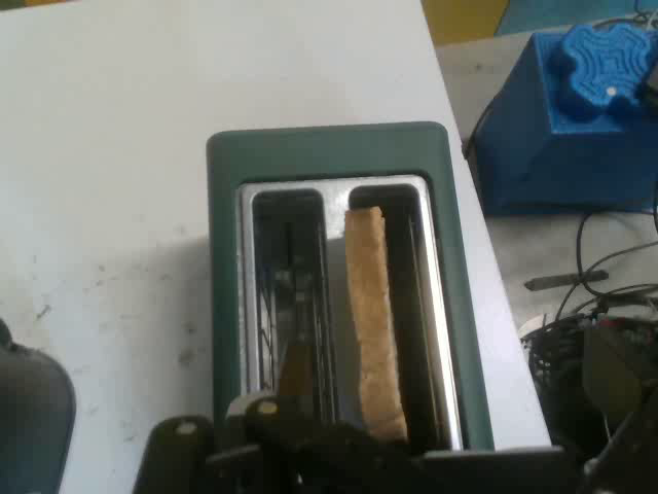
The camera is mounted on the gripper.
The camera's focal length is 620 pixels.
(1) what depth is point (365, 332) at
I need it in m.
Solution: 0.243 m
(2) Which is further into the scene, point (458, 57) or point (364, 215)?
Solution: point (458, 57)
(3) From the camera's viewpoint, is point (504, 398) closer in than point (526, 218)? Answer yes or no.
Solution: yes
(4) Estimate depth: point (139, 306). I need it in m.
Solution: 0.448 m
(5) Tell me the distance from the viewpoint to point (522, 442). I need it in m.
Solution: 0.438 m
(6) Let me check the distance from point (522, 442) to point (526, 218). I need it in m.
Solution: 0.704 m
